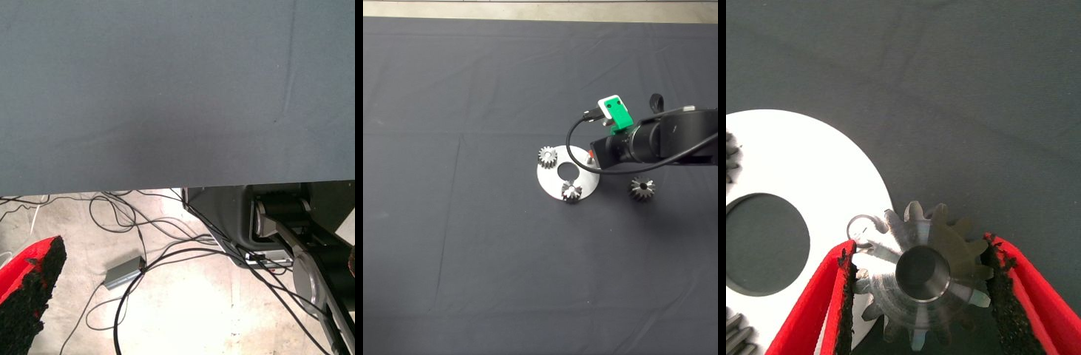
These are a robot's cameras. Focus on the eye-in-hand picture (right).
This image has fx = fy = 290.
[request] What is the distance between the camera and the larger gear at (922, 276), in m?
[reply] Around 0.083 metres
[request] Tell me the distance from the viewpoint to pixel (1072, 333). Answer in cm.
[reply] Around 6.2 centimetres
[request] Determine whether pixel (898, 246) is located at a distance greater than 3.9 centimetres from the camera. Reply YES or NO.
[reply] YES
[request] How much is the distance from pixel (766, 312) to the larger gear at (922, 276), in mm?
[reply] Around 98 millimetres
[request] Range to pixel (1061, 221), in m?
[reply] Around 0.161 metres
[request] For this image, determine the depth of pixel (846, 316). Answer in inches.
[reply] Around 2.8 inches
